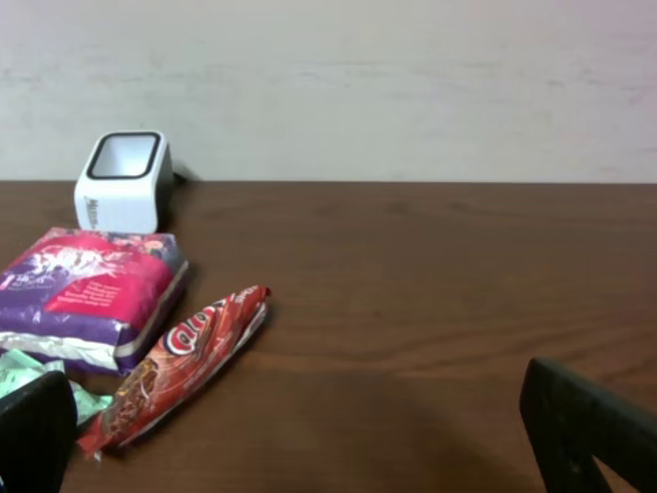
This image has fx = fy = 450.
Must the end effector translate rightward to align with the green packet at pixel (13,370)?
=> no
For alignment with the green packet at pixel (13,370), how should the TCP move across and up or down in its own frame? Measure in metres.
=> The in-plane displacement from the gripper axis to the green packet at pixel (13,370) amounts to 0.177 metres left and 0.118 metres down.
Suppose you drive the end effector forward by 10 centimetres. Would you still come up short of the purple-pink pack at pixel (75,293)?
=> yes
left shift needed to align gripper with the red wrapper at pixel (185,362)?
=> yes
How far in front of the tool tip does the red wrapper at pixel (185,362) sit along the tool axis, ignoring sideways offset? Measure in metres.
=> 0.158 metres forward.
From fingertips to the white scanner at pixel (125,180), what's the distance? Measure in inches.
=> About 16.7 inches.
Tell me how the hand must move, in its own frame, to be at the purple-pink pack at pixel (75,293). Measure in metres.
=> Go 0.149 metres left, 0.087 metres down and 0.192 metres forward.
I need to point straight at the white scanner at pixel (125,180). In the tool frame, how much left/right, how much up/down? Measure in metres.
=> To center the white scanner at pixel (125,180) on the tool axis, the gripper moves 0.176 metres left and 0.061 metres down.
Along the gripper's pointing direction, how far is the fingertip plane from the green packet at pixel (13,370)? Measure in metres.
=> Looks like 0.149 metres.
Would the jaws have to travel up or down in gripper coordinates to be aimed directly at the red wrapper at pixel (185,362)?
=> In the gripper's frame, the vertical direction toward the red wrapper at pixel (185,362) is down.
